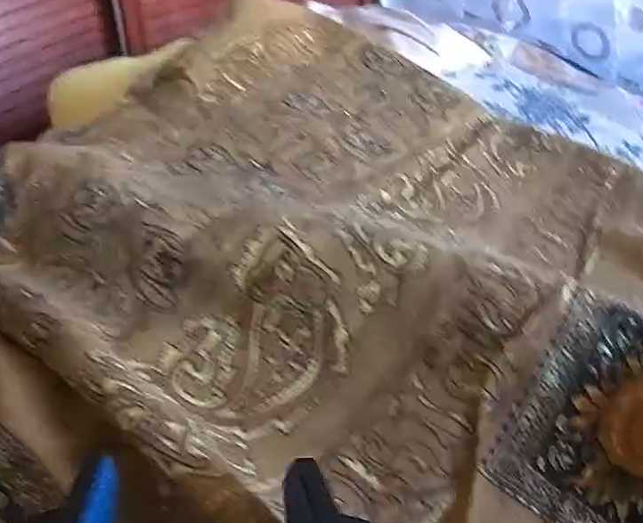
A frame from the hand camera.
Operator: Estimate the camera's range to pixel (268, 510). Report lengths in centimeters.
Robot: 11.8
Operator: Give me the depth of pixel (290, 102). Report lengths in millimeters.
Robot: 288
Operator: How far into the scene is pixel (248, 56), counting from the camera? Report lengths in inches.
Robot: 11.8
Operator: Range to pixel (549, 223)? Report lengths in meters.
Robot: 0.246
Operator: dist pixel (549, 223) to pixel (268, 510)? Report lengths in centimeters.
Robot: 19.2
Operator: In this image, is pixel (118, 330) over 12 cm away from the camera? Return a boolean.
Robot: True
